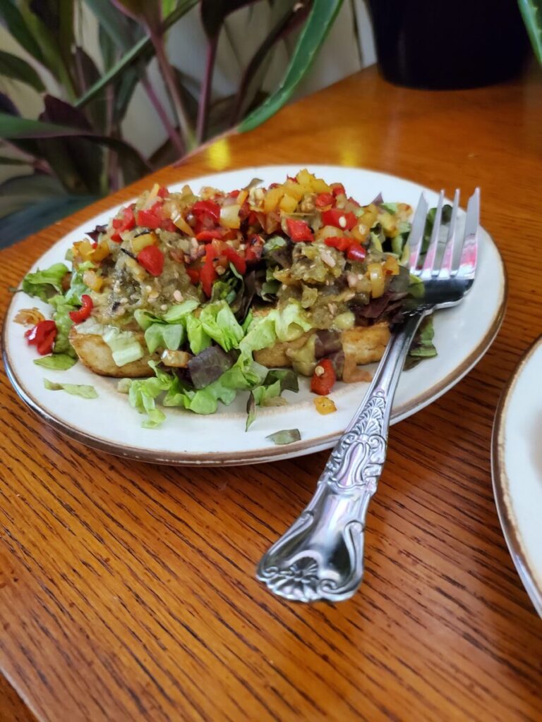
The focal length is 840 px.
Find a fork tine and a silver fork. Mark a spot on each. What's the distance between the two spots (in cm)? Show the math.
Fork tine: pixel (469, 240), depth: about 35.5 cm
Silver fork: pixel (364, 440), depth: about 27.9 cm
Gap across the image: about 9.4 cm
Depth gap = 35.5 - 27.9 = 7.6 cm
Distance = sqrt(gap across the image^2 + depth gap^2) = sqrt(9.4^2 + 7.6^2) = 12.1 cm
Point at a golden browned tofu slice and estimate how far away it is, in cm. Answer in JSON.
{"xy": [350, 339], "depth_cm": 32.9}
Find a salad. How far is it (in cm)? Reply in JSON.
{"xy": [230, 294], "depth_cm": 34.9}
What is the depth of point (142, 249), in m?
0.343
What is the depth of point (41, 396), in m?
0.316
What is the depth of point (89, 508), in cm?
30.4
